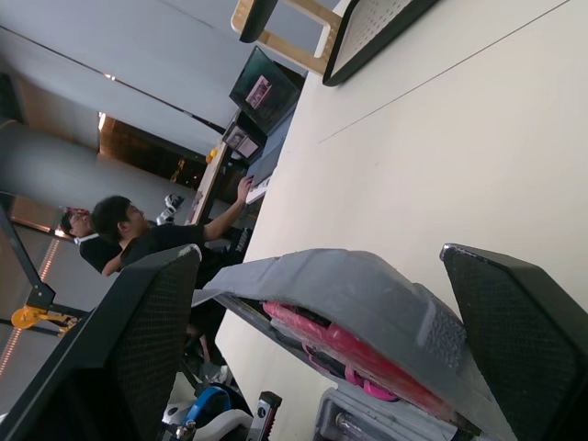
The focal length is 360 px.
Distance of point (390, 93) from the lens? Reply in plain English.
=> The depth of point (390, 93) is 38.4 cm.
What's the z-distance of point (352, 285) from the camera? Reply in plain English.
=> In camera coordinates, point (352, 285) has a depth of 7.7 cm.
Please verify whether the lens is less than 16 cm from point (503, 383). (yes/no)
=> Yes
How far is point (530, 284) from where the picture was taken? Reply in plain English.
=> The camera is separated from point (530, 284) by 6.8 cm.
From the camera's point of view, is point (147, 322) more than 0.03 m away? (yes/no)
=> Yes
